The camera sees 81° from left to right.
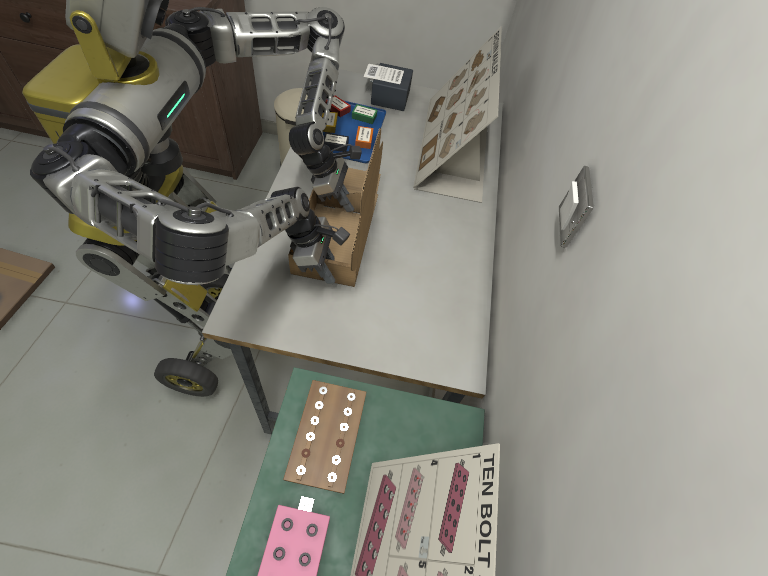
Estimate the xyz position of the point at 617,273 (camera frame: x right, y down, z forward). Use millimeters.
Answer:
(259, -16, 496)

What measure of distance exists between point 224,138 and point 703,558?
2.13m

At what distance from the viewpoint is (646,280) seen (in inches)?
17.19

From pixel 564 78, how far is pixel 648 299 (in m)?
0.61

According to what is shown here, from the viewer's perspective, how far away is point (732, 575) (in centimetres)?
27.5

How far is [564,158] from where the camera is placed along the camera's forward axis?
2.496 feet

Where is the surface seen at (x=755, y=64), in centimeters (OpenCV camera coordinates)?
(29.1, -17.5, 35.1)

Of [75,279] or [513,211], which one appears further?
[75,279]

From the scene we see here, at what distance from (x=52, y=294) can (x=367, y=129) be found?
1450mm

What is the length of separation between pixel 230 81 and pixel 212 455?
5.006 ft

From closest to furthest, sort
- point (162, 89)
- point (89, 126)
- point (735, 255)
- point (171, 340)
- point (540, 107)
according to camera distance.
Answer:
1. point (735, 255)
2. point (89, 126)
3. point (162, 89)
4. point (540, 107)
5. point (171, 340)

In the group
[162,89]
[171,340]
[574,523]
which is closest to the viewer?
[574,523]

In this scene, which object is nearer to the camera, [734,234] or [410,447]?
[734,234]

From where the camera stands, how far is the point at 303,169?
122.3 centimetres

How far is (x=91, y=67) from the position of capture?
28.09 inches

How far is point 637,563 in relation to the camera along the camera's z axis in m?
0.36

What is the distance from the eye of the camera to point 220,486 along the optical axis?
4.832 feet

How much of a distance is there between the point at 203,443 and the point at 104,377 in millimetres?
457

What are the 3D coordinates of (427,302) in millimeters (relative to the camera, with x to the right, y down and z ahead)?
(100, 33, 1027)

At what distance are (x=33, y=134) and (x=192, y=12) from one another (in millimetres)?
1920

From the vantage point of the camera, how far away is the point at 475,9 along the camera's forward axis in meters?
1.78

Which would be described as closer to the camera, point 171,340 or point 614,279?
point 614,279

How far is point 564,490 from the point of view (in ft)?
1.67
